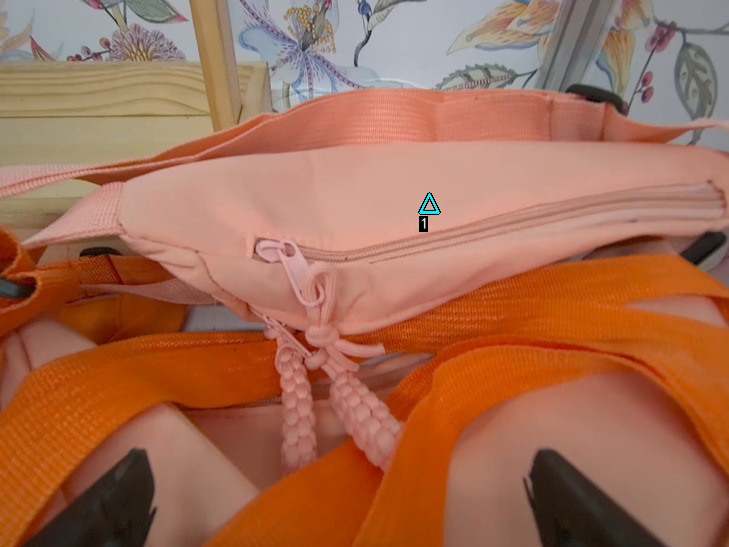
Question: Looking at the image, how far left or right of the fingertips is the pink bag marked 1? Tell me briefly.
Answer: Estimate: 4.0cm to the right.

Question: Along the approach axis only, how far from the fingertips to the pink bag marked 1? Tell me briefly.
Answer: Still 10.9cm.

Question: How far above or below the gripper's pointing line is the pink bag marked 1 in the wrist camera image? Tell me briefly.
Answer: Nudge it 2.7cm up.

